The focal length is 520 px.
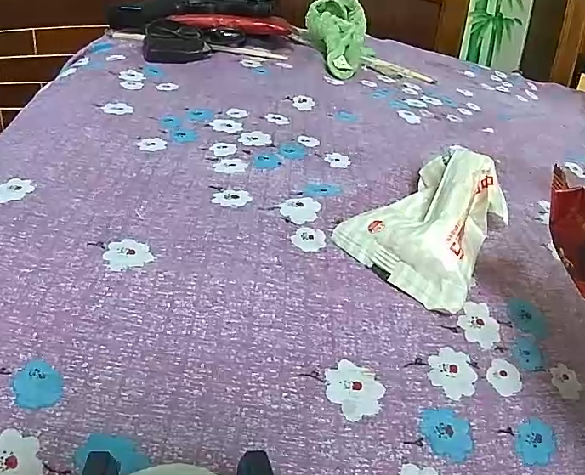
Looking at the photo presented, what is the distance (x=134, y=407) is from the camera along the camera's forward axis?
15.7 cm

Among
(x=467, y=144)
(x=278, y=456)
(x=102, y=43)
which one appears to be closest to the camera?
(x=278, y=456)

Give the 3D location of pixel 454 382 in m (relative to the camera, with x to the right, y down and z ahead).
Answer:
(0.065, 0.054, 0.193)

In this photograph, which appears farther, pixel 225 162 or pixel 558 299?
pixel 225 162

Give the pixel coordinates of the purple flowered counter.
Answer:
(224, 310)

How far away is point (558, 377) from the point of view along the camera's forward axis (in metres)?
0.206

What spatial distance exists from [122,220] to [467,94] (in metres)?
0.472

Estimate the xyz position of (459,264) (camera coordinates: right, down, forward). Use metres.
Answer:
(0.078, 0.010, 0.234)

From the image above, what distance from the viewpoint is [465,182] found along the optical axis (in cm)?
26.4

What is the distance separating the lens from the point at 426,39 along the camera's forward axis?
887 millimetres

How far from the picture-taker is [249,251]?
24.0 cm

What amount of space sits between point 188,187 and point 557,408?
0.702 ft

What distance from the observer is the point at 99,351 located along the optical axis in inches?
6.84

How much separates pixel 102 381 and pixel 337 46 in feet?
1.546

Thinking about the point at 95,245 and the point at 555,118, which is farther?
the point at 555,118

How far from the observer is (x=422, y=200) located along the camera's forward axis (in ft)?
0.893

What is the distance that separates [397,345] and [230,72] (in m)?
0.358

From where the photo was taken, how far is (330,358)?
0.632 ft
